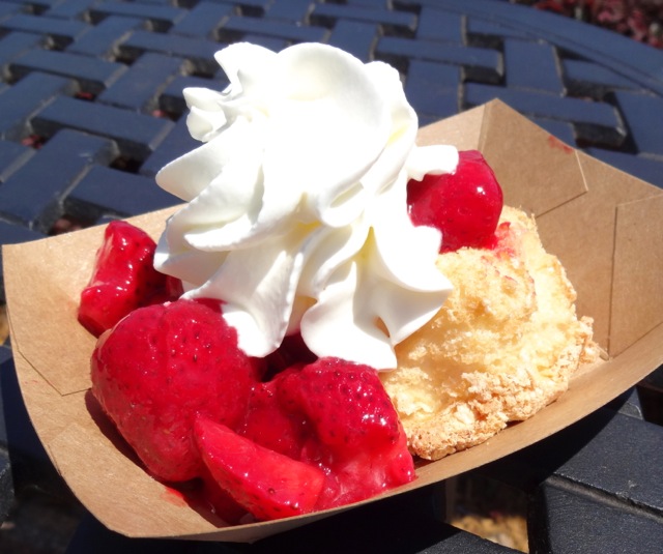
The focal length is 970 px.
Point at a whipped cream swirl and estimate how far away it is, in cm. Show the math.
Pixel: (305, 205)
Opposite edges: (258, 47), (351, 360)
Apparent span = √((351 - 258)² + (360 - 47)²) = 327 px
Actual span ≈ 7.4 cm
Depth = focal length · actual span / apparent span = 970 · 7.4 / 327 = 22.0 cm
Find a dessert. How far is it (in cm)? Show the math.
Pixel: (320, 296)
Opposite edges: (221, 512), (399, 81)
Apparent span = √((399 - 221)² + (512 - 81)²) = 466 px
Actual span ≈ 10.5 cm
Depth = focal length · actual span / apparent span = 970 · 10.5 / 466 = 21.9 cm
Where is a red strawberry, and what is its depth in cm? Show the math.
Pixel: (172, 379)
Opposite edges: (149, 470), (193, 300)
Apparent span = √((193 - 149)² + (470 - 300)²) = 176 px
Actual span ≈ 3.7 cm
Depth = focal length · actual span / apparent span = 970 · 3.7 / 176 = 20.4 cm
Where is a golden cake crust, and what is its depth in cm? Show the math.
Pixel: (489, 344)
Opposite edges: (416, 454), (549, 255)
Apparent span = √((549 - 416)² + (454 - 255)²) = 239 px
Actual span ≈ 5.5 cm
Depth = focal length · actual span / apparent span = 970 · 5.5 / 239 = 22.3 cm
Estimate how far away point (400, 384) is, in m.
0.22
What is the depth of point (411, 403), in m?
0.22
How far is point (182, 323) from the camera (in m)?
0.21
